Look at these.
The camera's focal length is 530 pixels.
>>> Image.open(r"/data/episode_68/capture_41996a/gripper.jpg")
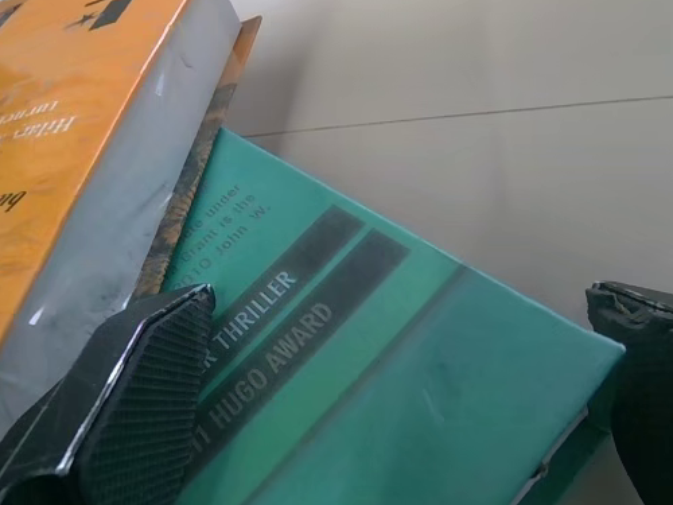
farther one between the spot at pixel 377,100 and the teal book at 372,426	The spot at pixel 377,100
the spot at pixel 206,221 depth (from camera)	12.4 cm
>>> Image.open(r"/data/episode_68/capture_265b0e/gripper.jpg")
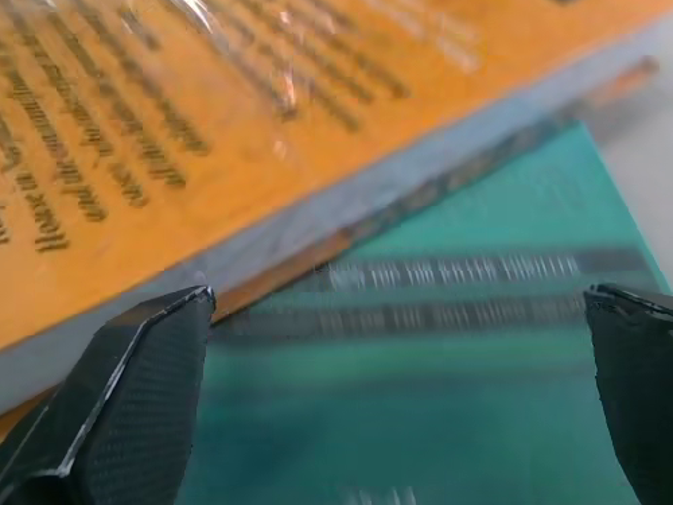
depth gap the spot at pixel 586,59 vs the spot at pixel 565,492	4.7 cm
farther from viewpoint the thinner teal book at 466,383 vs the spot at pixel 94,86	The spot at pixel 94,86
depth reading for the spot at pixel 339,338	11.6 cm
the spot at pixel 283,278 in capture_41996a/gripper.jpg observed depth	10.5 cm
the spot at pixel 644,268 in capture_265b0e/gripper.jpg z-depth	12.7 cm
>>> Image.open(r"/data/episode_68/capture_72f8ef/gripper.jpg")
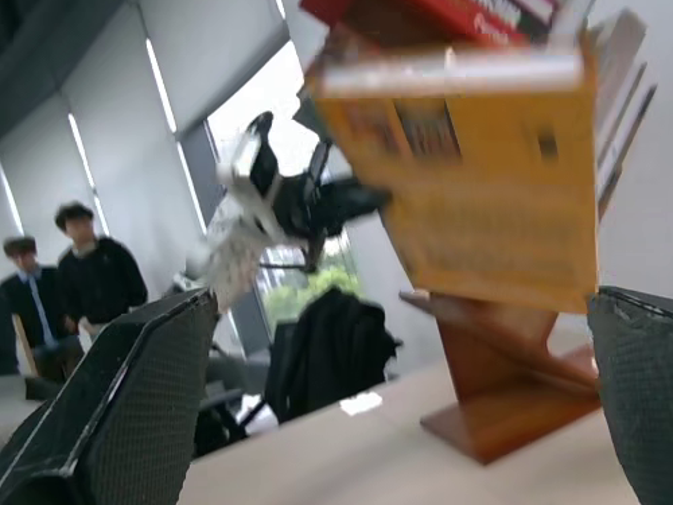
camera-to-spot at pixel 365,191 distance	38.1 cm
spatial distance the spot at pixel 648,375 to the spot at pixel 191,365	7.2 cm
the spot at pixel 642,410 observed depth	8.1 cm
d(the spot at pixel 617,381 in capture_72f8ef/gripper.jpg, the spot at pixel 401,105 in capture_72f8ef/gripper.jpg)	23.1 cm
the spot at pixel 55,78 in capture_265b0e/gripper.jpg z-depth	13.6 cm
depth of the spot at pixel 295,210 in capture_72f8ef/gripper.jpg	42.8 cm
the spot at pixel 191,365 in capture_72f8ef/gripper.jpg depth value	9.0 cm
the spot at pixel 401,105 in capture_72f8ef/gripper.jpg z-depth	29.4 cm
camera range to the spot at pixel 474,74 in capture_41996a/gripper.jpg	15.8 cm
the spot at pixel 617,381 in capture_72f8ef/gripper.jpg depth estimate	8.8 cm
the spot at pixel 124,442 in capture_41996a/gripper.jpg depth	6.5 cm
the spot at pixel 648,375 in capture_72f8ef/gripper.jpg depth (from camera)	7.9 cm
